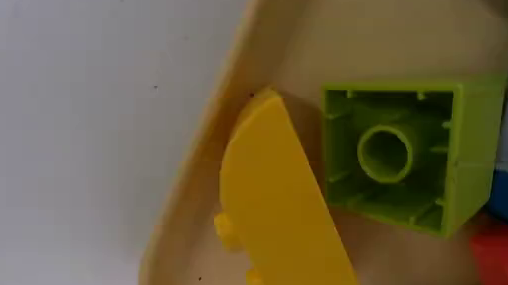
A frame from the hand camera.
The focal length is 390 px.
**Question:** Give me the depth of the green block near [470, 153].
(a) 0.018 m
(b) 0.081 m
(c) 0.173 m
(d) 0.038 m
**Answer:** (b)

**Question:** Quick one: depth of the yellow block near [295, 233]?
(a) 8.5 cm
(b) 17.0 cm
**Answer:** (a)

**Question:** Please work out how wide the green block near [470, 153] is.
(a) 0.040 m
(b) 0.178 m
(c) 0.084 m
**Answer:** (a)

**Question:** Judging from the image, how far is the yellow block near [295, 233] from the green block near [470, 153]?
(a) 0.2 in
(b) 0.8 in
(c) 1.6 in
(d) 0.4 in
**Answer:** (c)

